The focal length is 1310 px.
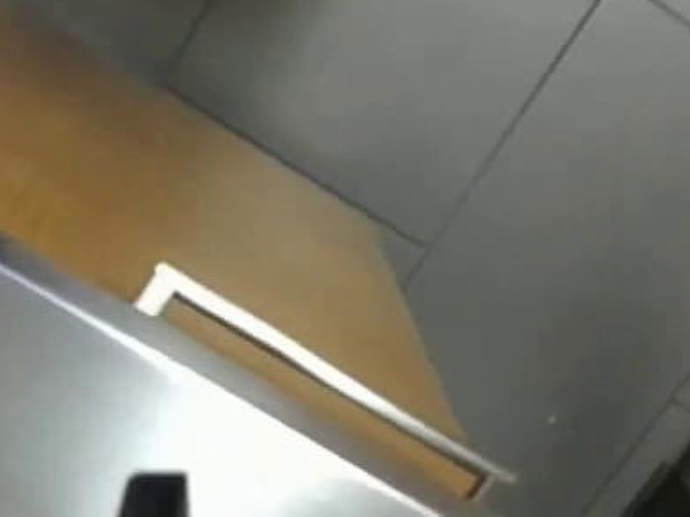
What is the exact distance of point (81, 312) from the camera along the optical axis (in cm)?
39.0

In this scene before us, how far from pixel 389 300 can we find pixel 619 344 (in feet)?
1.706

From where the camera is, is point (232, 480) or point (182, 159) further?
point (182, 159)

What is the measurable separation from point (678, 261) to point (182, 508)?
122.3cm

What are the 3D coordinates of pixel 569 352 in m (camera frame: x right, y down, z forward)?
(0.226, 0.096, 1.328)

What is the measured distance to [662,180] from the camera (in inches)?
50.89

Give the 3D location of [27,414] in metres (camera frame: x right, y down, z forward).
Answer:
(-0.097, 0.048, 0.395)

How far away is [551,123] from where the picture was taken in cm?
127.1

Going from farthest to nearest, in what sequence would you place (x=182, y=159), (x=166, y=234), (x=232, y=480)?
(x=182, y=159), (x=166, y=234), (x=232, y=480)

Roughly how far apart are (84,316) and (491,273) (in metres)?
0.938

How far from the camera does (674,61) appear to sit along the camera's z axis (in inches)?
49.80

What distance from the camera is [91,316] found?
15.43 inches

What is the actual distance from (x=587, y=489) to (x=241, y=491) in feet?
3.321

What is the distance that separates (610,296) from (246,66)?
42.5 centimetres

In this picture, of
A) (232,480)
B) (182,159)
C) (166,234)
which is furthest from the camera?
(182,159)

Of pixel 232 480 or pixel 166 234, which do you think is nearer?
pixel 232 480

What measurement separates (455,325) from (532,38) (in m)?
0.285

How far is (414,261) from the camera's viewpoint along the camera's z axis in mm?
1292

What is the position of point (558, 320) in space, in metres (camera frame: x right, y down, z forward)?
(0.213, 0.063, 1.319)

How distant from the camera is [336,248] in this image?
94.9 centimetres

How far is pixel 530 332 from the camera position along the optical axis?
4.334ft

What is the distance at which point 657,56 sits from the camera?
1.263 metres
